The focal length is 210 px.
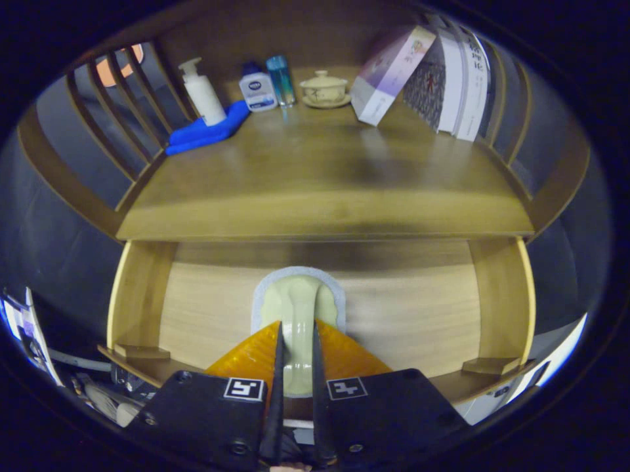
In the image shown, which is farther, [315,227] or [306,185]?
[306,185]

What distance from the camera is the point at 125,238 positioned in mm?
204

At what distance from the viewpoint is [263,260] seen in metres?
0.293

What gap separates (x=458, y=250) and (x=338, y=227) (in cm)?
21.7

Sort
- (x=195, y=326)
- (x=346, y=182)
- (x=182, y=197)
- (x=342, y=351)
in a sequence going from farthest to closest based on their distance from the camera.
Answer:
(x=195, y=326) → (x=182, y=197) → (x=346, y=182) → (x=342, y=351)

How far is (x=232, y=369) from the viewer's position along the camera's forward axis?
0.071m

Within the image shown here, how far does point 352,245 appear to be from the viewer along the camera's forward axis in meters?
0.290

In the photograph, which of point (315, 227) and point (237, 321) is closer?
point (315, 227)

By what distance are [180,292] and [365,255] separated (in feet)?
0.960

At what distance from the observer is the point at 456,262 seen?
0.253 meters

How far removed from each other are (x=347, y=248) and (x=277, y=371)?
0.750 ft

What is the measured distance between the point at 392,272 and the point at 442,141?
231 mm

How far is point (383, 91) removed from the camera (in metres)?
0.201

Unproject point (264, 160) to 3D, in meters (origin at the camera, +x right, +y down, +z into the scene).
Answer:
(-0.060, -0.108, 0.240)

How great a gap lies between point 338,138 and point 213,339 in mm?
357

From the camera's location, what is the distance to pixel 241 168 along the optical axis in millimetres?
237

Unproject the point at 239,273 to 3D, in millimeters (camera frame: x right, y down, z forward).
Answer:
(-108, 61, 287)

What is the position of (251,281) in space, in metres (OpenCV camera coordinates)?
(-0.088, 0.073, 0.278)

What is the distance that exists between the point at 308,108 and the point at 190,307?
0.442 m

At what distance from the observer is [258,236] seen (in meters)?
0.181

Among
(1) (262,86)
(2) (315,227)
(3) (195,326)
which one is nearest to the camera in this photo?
(2) (315,227)

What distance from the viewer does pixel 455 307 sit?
22.0 centimetres

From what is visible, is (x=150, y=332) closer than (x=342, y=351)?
No
